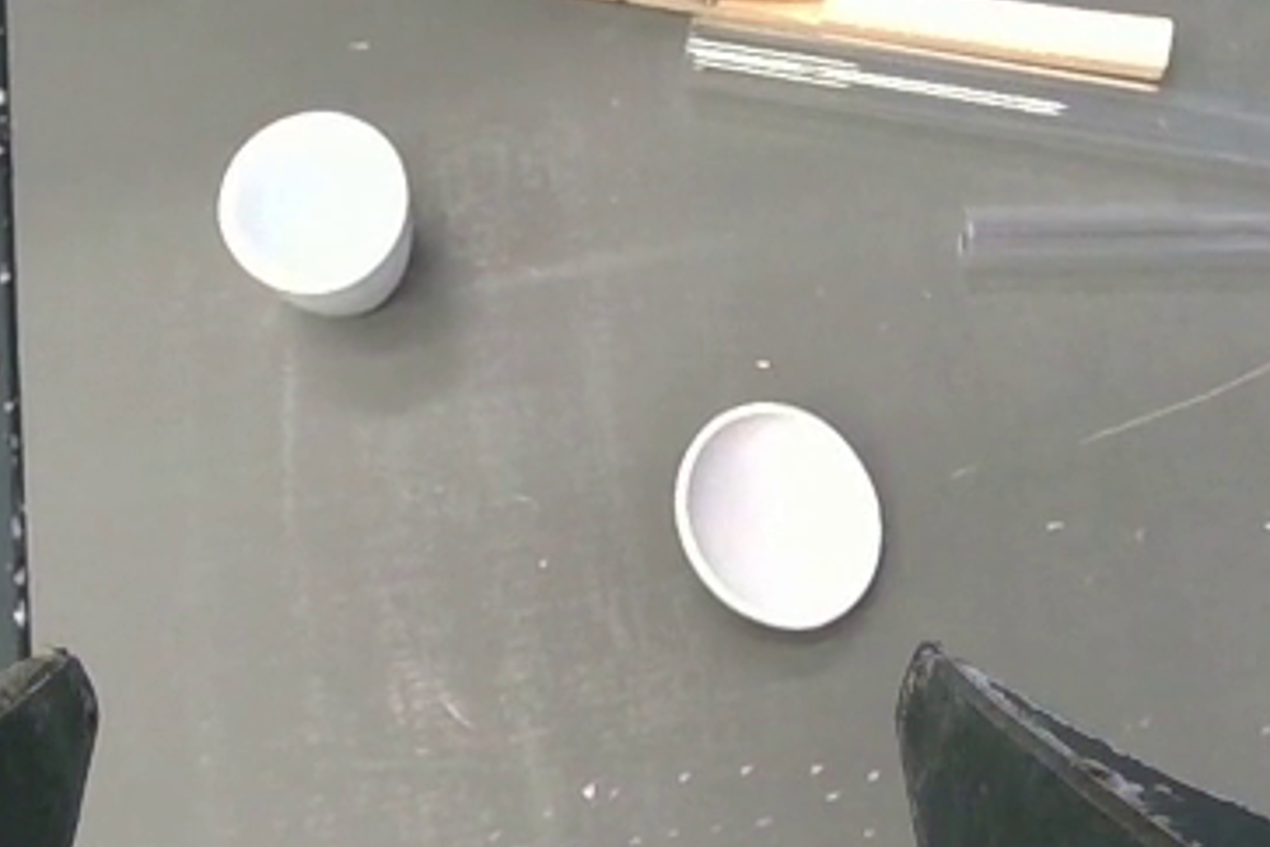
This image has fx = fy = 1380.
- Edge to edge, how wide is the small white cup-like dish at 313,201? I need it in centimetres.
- 4 centimetres.
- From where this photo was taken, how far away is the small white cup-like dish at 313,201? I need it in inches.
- 13 inches.
